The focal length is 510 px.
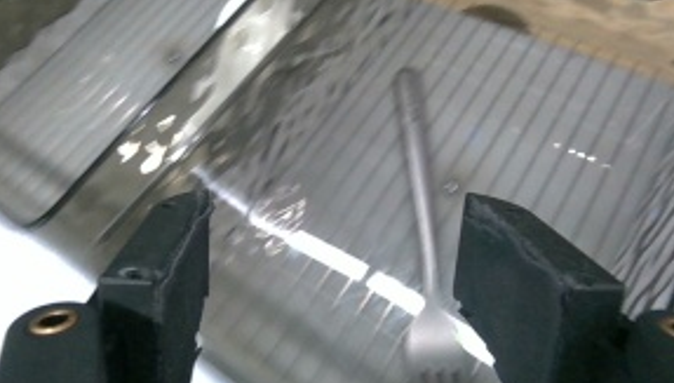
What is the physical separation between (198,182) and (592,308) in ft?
0.50

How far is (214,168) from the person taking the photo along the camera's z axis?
0.20m

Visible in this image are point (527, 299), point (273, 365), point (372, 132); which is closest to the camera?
point (527, 299)

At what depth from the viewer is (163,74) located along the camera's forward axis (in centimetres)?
29.1

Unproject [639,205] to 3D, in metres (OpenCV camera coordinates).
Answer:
(0.134, 0.006, 0.243)

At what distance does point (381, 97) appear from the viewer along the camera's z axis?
0.903 ft

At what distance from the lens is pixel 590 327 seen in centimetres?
7.3

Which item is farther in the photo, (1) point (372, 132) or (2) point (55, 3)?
(2) point (55, 3)

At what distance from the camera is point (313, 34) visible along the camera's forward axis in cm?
22.1

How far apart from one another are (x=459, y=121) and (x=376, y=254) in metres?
0.09

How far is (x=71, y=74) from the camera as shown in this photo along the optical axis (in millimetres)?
294

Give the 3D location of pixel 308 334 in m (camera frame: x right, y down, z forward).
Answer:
(-0.013, 0.061, 0.218)

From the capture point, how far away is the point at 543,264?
0.254 feet

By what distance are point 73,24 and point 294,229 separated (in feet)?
0.68

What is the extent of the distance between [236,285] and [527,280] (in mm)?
168

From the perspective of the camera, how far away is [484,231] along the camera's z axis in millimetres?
94

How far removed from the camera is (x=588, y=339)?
0.07 metres

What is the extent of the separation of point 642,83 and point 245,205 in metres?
0.21

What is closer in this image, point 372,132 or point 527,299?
point 527,299

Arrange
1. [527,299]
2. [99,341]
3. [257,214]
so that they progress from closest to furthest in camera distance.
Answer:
1. [99,341]
2. [527,299]
3. [257,214]

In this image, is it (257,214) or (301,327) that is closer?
(301,327)

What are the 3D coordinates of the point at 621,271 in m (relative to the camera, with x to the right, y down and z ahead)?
(0.112, 0.032, 0.214)

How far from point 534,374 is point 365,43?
0.22 meters
